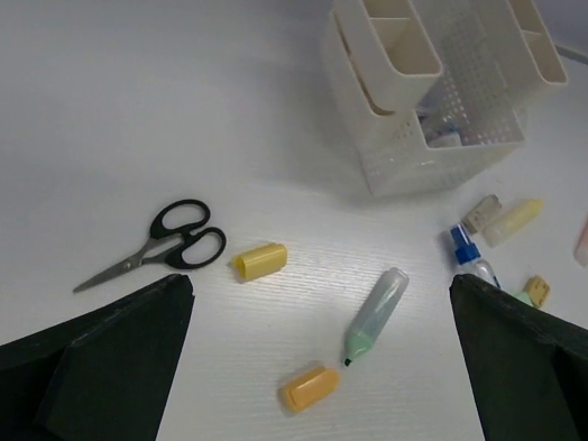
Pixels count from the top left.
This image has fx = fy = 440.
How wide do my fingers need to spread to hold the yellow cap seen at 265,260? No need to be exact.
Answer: 1 inch
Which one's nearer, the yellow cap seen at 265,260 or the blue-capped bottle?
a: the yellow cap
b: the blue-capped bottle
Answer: a
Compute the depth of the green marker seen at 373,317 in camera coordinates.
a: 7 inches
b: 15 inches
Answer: b
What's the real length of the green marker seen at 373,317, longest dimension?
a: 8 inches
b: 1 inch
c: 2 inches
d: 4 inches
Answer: d
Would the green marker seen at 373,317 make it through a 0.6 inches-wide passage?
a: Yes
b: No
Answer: b
